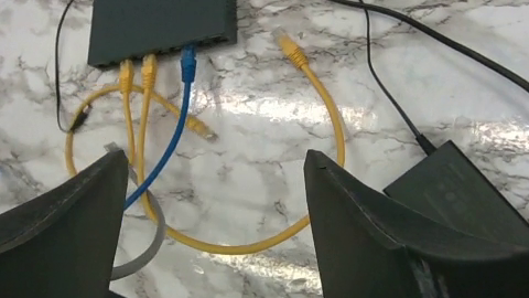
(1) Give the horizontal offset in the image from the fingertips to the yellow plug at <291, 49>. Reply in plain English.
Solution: It comes to 0.059 meters right.
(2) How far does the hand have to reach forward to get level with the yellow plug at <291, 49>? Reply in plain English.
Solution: Around 0.199 meters forward.
